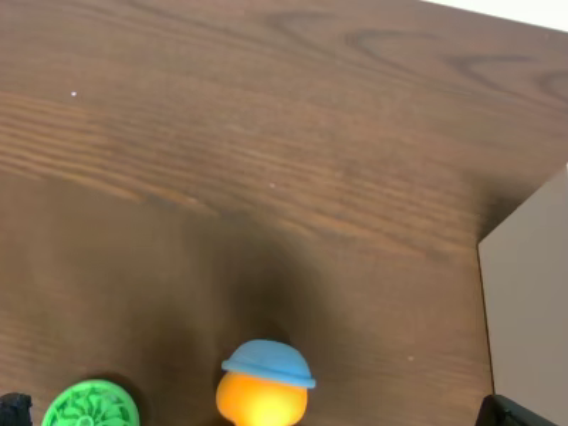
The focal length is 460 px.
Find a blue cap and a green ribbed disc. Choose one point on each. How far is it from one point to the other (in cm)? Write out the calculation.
Blue cap: pixel (264, 359), depth ≈ 25.4 cm
Green ribbed disc: pixel (91, 423), depth ≈ 24.8 cm
Gap across the image ≈ 10.0 cm
Depth gap = 25.4 - 24.8 = 0.6 cm
Straight-line distance = √(gap across the image² + depth gap²) = √(10.0² + 0.6²) = 10.0 cm
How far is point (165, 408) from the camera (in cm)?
28.1
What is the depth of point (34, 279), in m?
0.31
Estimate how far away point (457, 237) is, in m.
0.37
